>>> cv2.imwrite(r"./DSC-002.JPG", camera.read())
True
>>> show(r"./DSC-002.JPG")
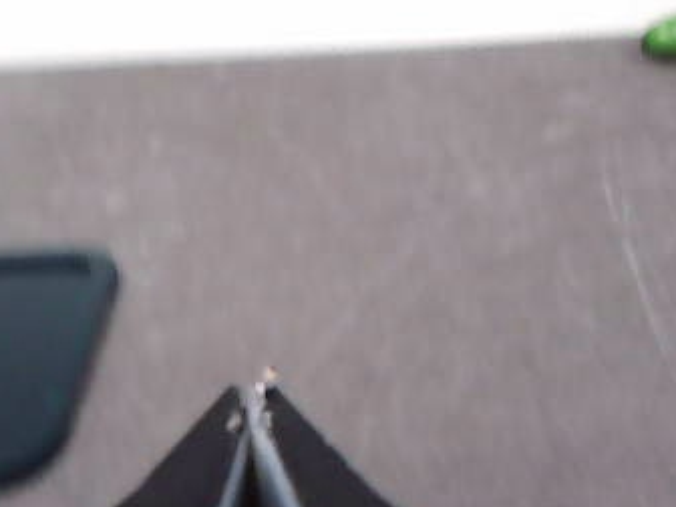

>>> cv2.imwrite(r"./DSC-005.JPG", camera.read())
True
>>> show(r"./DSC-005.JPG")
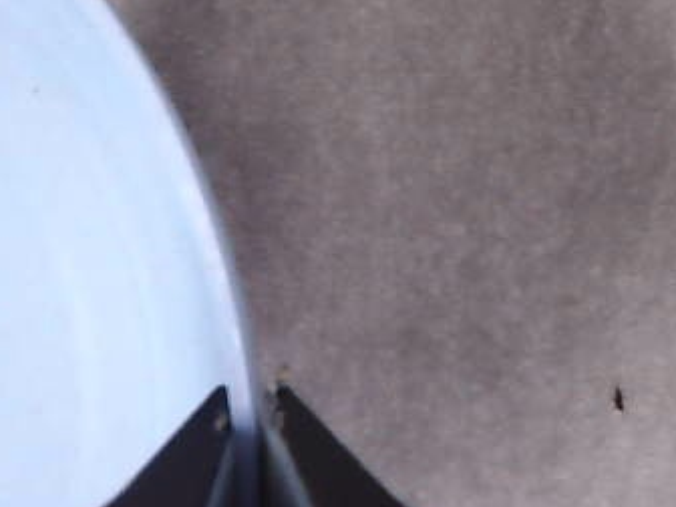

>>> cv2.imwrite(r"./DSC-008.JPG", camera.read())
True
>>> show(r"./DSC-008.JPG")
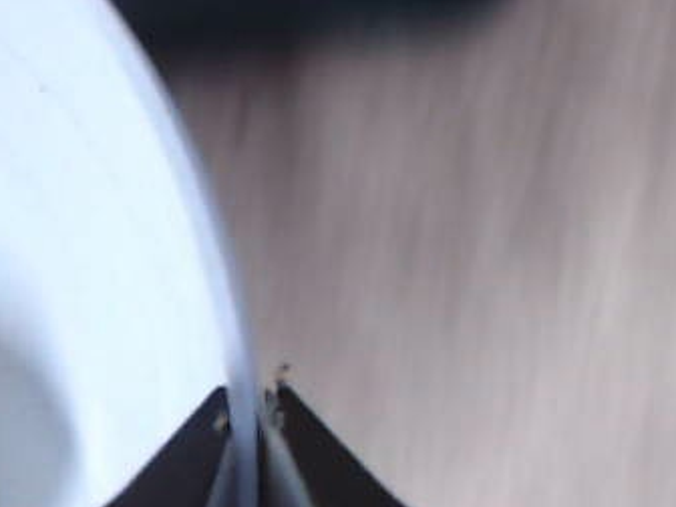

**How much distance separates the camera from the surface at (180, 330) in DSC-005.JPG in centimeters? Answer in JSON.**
{"estimate_cm": 14.9}

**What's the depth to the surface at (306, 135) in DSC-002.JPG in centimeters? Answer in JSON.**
{"estimate_cm": 61.6}

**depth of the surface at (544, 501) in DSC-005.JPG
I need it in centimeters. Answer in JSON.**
{"estimate_cm": 24.6}

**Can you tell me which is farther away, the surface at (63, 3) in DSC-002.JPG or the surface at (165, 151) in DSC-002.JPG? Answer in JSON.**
{"estimate": "surface at (63, 3) in DSC-002.JPG"}

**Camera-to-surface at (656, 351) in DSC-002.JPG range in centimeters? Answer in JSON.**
{"estimate_cm": 39.4}

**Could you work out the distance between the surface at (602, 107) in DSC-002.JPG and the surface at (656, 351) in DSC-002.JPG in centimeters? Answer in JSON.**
{"estimate_cm": 29.8}

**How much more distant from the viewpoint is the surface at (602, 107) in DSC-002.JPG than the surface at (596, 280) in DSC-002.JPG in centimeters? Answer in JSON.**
{"estimate_cm": 20.7}

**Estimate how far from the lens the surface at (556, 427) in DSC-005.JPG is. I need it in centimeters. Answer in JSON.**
{"estimate_cm": 24.8}

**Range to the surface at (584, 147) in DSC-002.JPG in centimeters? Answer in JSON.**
{"estimate_cm": 58.5}

